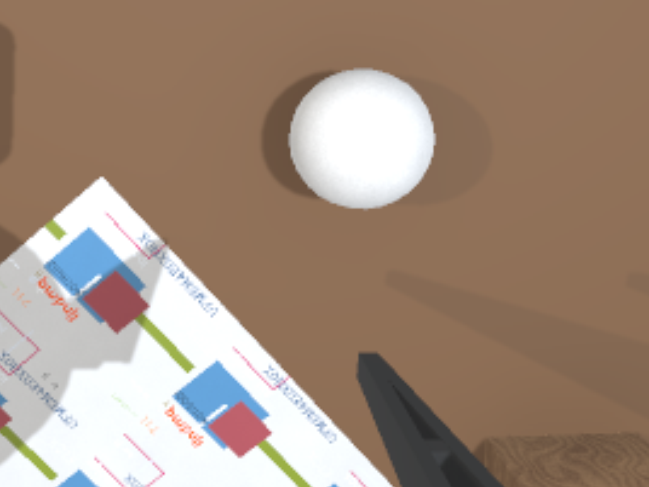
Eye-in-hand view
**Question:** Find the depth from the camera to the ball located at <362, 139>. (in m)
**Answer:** 0.202

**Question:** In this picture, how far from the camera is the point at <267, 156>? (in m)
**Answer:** 0.239

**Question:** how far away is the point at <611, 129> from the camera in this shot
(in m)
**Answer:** 0.259

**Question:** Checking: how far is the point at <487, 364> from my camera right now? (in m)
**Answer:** 0.281

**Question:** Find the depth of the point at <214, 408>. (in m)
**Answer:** 0.266

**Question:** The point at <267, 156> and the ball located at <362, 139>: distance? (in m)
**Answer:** 0.045

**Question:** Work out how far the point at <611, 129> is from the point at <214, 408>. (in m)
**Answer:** 0.156

